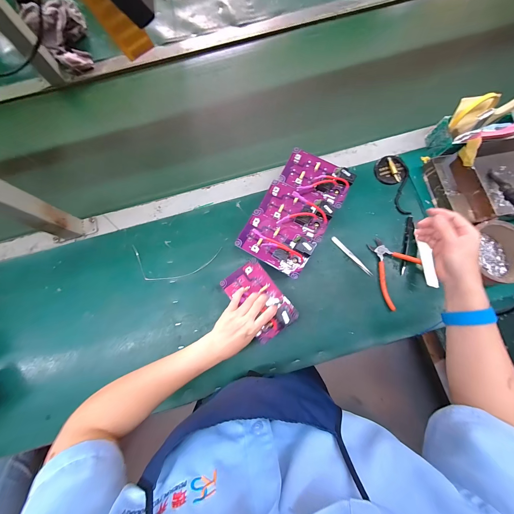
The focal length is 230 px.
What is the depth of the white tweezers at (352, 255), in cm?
51.2
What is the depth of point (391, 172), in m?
0.537
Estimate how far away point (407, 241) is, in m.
0.506
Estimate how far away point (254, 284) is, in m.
0.417
